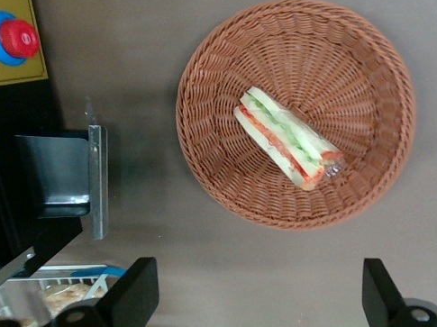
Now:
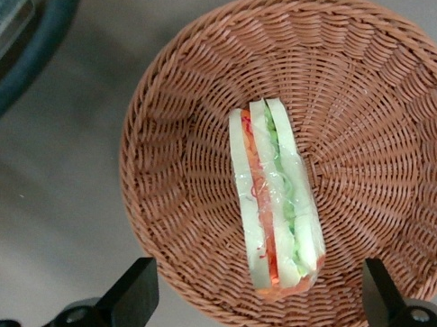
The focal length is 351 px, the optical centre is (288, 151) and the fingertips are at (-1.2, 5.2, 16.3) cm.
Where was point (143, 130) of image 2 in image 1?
[196, 152]
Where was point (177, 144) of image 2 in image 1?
[218, 149]
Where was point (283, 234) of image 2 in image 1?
[296, 153]
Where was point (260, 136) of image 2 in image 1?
[256, 113]
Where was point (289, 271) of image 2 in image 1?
[310, 167]
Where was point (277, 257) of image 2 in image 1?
[300, 165]
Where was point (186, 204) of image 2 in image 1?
[247, 179]
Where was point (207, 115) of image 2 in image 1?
[223, 122]
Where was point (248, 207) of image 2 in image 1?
[272, 152]
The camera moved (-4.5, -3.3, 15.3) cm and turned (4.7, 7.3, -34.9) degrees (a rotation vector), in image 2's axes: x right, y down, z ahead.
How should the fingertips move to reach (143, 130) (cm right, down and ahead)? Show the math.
In image 1: (196, 152)
Lens distortion: small
Without the rotation = (196, 152) rotated by (-4.7, -7.3, 34.9) degrees = (158, 111)
Shift in y = 111 - 130 = -19 px
Pixels from centre = 111 - 151 = -40 px
Depth = (focal length * move down - pixels from centre * move ahead) / shift = (351 * (-3.3) - (-40) * 15.3) / (-19) = (-1158.3 - (-612)) / (-19) = -546.3 / (-19) = 28.8 cm
Right of the camera = (x - centre x) * depth / focal length = (143 - 288) * 28.8 / 351 = -11.9 cm
Down from the camera = (y - centre y) * depth / focal length = (130 - 151) * 28.8 / 351 = -1.7 cm
From the fingertips = (right, down, depth) - fingertips = (-11.9, -1.7, 28.8) - (-1.2, 5.2, 16.3) = (-10.7, -6.9, 12.5) cm
Would closing now pinch that exact spot? no
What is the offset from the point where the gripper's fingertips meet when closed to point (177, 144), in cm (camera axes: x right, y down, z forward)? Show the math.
In image 1: (218, 149)
Lens distortion: small
Without the rotation = (218, 149) rotated by (-4.7, -7.3, 34.9) degrees = (179, 122)
Shift in y = 122 - 144 = -22 px
Pixels from centre = 122 - 151 = -29 px
Depth = (focal length * move down - pixels from centre * move ahead) / shift = (351 * (-3.3) - (-29) * 15.3) / (-22) = (-1158.3 - (-443.7)) / (-22) = -714.6 / (-22) = 32.5 cm
Right of the camera = (x - centre x) * depth / focal length = (177 - 288) * 32.5 / 351 = -10.3 cm
Down from the camera = (y - centre y) * depth / focal length = (144 - 151) * 32.5 / 351 = -0.6 cm
From the fingertips = (right, down, depth) - fingertips = (-10.3, -0.6, 32.5) - (-1.2, 5.2, 16.3) = (-9.1, -5.8, 16.2) cm
Would closing now pinch that exact spot? no
